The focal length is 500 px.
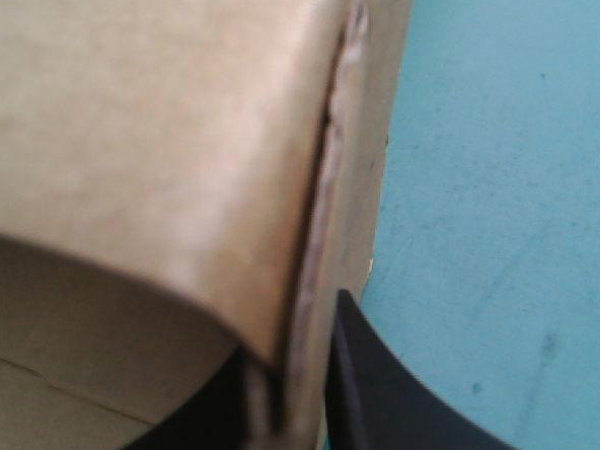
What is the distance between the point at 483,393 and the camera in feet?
0.700

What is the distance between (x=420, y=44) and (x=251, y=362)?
0.253 metres

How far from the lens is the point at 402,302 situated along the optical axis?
0.230m

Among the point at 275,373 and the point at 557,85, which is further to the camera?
the point at 557,85

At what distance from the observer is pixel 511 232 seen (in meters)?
0.240

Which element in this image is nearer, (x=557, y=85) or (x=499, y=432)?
(x=499, y=432)

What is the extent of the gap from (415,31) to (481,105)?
0.063 meters

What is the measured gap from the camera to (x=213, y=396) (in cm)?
7.7

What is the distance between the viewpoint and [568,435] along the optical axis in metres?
0.206

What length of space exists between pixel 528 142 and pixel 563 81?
0.152 ft

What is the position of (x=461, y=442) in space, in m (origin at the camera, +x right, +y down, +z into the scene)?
(0.020, 0.027, 0.064)

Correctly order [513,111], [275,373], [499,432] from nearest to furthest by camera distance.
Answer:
[275,373]
[499,432]
[513,111]

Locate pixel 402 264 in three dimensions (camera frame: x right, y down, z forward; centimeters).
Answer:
(4.8, 1.8, 23.7)

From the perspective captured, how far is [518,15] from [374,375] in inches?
11.14

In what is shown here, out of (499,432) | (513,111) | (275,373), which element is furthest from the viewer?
(513,111)

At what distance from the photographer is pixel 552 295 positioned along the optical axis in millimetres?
227

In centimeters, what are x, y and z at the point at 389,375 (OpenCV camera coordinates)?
(1.5, 2.4, 8.3)

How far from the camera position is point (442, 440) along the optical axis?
64mm

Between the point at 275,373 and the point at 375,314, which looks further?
the point at 375,314

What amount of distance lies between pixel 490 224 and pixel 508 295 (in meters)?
0.035

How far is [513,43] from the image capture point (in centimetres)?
28.5

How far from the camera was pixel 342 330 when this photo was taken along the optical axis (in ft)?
0.321

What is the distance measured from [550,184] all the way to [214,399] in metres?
0.224
